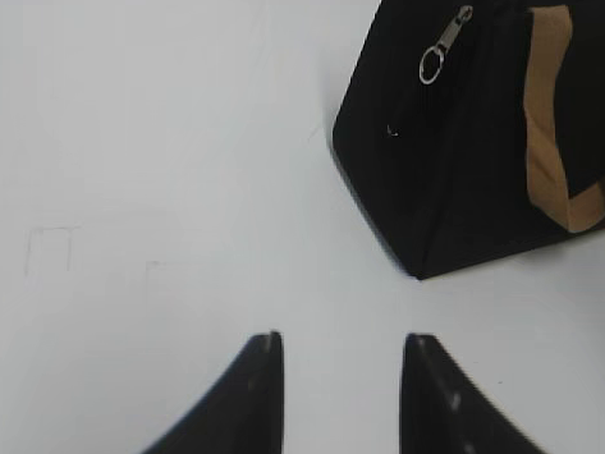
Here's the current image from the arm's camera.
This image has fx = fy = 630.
Seen from the camera, which is farther off, the point at (512, 271) or the bag at (471, 154)? Reply in plain English. The point at (512, 271) is farther.
How far off is the point at (365, 448) from whoever took this picture? Reply in plain English. 14.1in or so.
What depth would a depth sensor at the camera report for the point at (603, 310)? Reply in plain English. I'd estimate 17.0in.
If you measured straight from the bag at (471, 154) to the point at (462, 174) with a ruler, what would you get? Reply in plain English. Around 0.6in.
Estimate how far from the lens the point at (411, 330) is. Reply in plain English. The camera is 16.2in from the point at (411, 330).
Tell me how far into the scene the point at (493, 384) sits, measured from the camera. Reply in plain English. The camera is 15.3in from the point at (493, 384).
For this image, determine the depth of the point at (462, 174). Reply in plain English. Looks like 14.4in.
Is the point at (219, 329) less than 10in away from where the picture was taken? no
